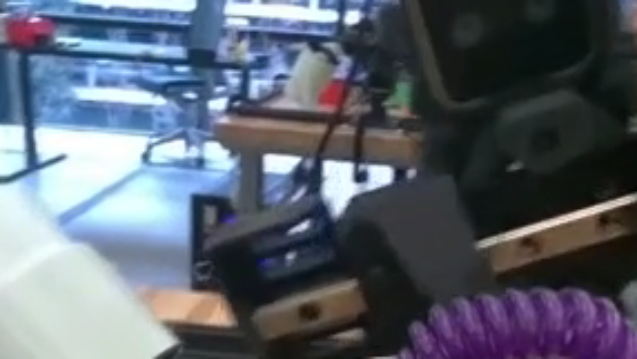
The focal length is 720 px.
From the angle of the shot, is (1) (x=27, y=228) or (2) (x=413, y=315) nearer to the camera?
(2) (x=413, y=315)

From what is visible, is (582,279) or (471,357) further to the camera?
(582,279)

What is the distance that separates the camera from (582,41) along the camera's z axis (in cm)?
18.6

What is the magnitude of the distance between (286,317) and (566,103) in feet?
0.298

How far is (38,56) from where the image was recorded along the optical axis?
14.701ft

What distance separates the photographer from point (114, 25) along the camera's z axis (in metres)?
4.382

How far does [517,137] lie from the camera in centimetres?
18.3

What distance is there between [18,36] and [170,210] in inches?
53.27

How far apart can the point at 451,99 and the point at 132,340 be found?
319 millimetres

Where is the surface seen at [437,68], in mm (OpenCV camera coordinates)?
(31, -28, 190)

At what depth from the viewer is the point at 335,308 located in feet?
0.621

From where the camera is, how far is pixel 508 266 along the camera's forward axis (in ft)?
0.594

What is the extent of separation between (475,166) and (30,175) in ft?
14.522

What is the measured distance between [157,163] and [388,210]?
4.475m

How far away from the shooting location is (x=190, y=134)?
446.9 centimetres

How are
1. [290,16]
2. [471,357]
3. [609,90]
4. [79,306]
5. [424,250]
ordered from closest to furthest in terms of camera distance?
[471,357] → [424,250] → [609,90] → [79,306] → [290,16]

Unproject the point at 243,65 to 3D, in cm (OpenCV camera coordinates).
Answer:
(-38.6, -58.9, 397.8)

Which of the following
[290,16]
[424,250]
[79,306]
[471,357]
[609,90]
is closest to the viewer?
[471,357]

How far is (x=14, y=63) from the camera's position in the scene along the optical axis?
4.559 metres

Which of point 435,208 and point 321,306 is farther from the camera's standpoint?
point 321,306

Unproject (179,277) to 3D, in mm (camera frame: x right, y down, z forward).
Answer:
(-560, 403, 2949)

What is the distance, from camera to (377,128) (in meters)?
1.833

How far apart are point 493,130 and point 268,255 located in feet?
0.223
